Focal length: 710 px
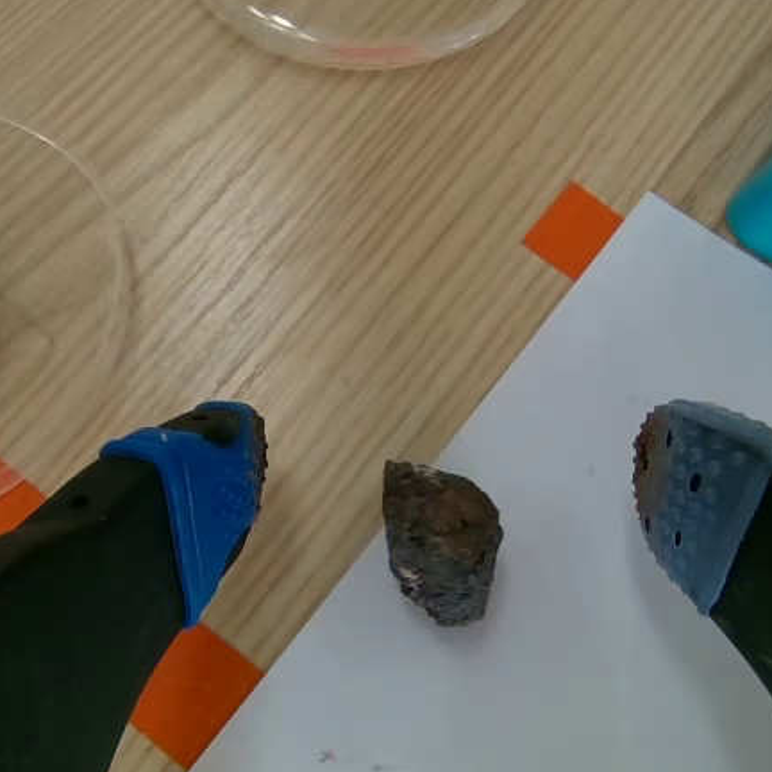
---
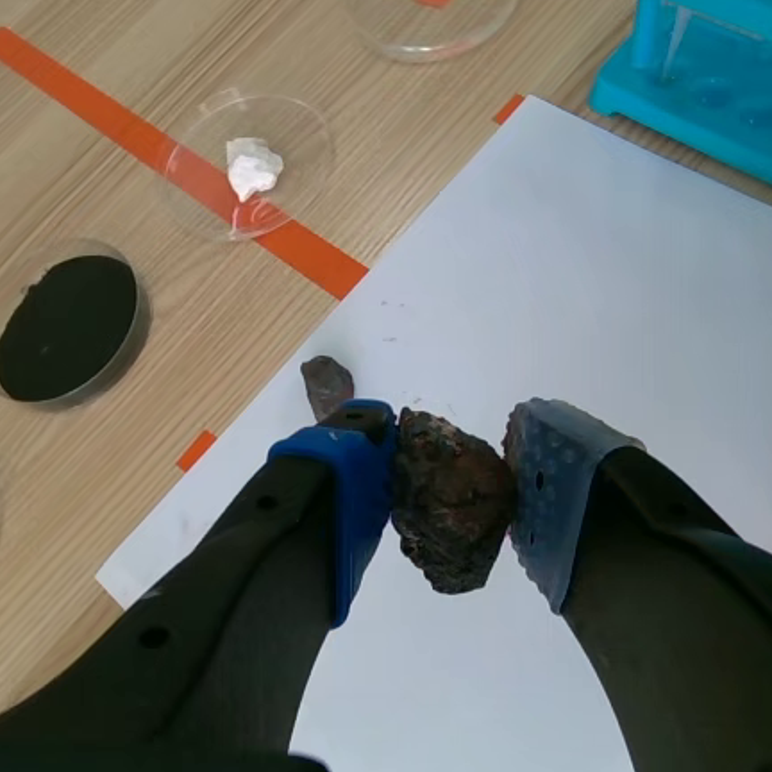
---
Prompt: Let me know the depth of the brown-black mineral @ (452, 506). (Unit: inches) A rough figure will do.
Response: 5 in.

